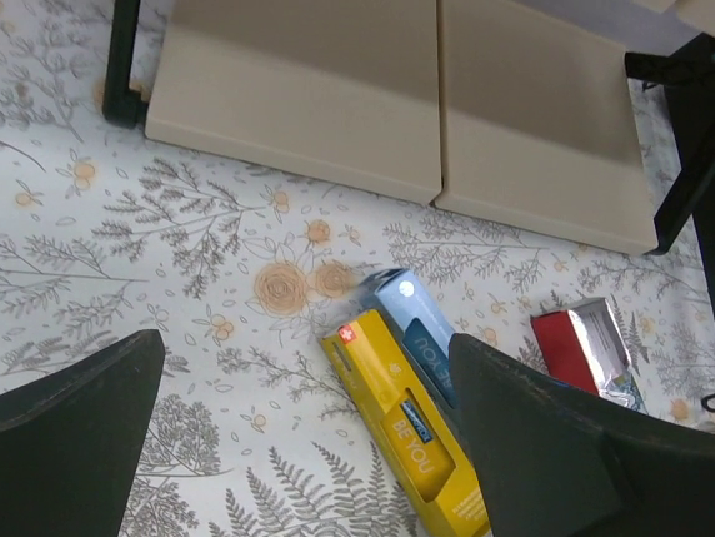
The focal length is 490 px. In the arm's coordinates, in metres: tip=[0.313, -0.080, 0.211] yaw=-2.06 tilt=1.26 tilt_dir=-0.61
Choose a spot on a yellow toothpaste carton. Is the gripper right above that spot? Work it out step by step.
Yellow toothpaste carton: pixel (434, 471)
Where the gripper would land: (206, 409)
Offset right in the image ≈ 0.150 m
Offset up in the image ≈ -0.037 m
Image right, in the arm's axes = (cos(yaw), sin(yaw)) = (cos(-2.06), sin(-2.06)) = (-0.470, -0.883)
Image up, in the arm's axes = (-sin(yaw), cos(yaw)) = (0.883, -0.470)
Move = offset right × image right + offset up × image up = 0.150 × (-0.470, -0.883) + (-0.037) × (0.883, -0.470) = (-0.103, -0.115) m
New position = tip + move = (0.313, -0.080) + (-0.103, -0.115) = (0.210, -0.195) m
Length of the move = √((-0.103)² + (-0.115)²) = 0.154 m
Lined up (within 0.02 m)? 0.154 ≥ 0.02, so no
